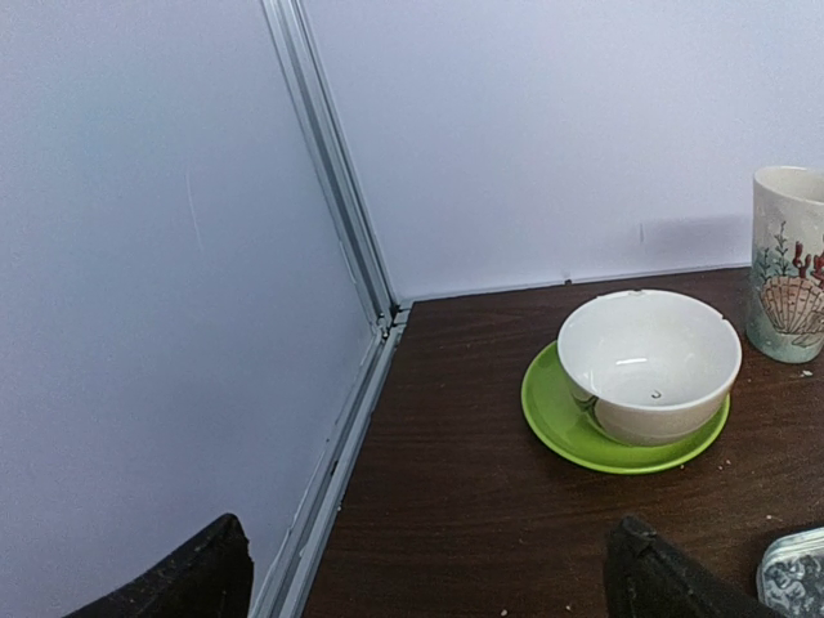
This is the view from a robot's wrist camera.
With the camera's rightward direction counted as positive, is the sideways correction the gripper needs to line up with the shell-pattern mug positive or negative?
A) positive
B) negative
A)
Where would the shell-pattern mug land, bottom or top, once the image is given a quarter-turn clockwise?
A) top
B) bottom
B)
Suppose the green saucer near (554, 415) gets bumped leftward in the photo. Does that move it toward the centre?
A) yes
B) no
A)
